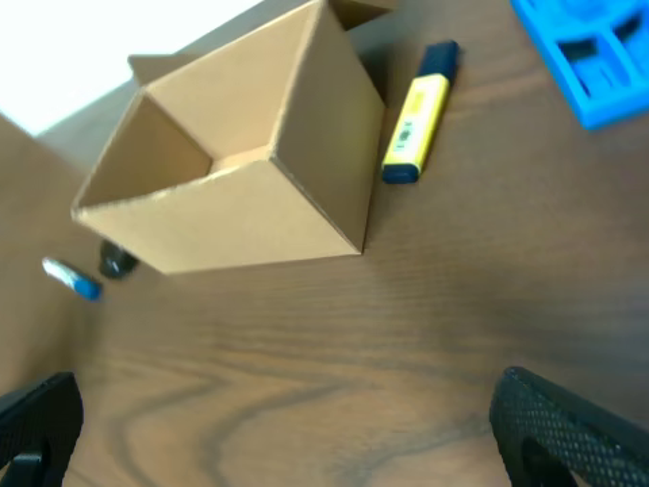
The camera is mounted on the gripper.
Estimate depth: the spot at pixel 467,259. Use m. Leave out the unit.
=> 0.243
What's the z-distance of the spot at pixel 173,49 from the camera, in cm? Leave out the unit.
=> 69.3
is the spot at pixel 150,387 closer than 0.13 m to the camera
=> No
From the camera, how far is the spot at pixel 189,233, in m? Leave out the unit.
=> 0.287
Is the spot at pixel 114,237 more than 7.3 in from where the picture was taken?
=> Yes
